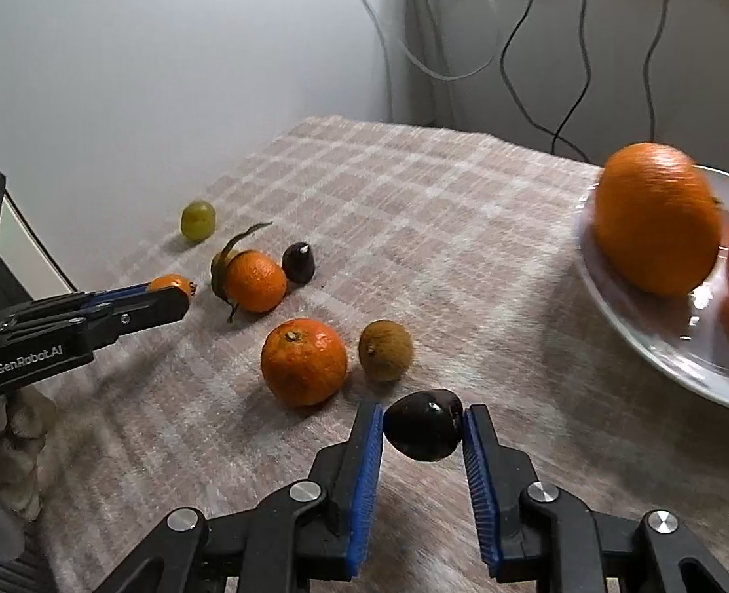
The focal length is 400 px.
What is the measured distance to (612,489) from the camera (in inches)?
4.68

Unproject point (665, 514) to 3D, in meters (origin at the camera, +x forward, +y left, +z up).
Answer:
(0.056, -0.059, -0.044)

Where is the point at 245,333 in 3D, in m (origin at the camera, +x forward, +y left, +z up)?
(0.231, 0.071, -0.021)

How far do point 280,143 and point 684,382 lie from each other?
0.438 meters

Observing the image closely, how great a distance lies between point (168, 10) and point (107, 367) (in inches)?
13.94

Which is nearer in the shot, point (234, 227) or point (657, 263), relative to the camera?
point (657, 263)

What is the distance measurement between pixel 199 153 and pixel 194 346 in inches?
10.94

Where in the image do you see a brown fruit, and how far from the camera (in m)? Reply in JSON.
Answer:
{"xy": [386, 350], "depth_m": 0.171}

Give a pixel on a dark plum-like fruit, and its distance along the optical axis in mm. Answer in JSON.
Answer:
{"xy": [424, 434], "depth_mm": 115}

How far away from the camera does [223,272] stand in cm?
23.2

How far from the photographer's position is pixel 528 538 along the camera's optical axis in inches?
2.54

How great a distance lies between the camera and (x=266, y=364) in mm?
173

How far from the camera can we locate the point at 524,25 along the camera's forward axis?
16.93 inches

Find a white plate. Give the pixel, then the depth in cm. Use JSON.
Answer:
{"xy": [709, 368], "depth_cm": 12.0}

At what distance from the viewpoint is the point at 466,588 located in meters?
0.109

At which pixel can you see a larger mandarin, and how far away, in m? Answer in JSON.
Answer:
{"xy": [303, 361], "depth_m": 0.167}

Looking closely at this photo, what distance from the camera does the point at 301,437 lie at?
0.171m

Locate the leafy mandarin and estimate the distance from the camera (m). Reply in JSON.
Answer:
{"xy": [255, 281], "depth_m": 0.226}

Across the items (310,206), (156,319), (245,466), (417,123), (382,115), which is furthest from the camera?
(417,123)

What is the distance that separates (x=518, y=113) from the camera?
532 mm

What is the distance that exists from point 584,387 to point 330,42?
0.523 metres

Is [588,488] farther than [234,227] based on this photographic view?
No
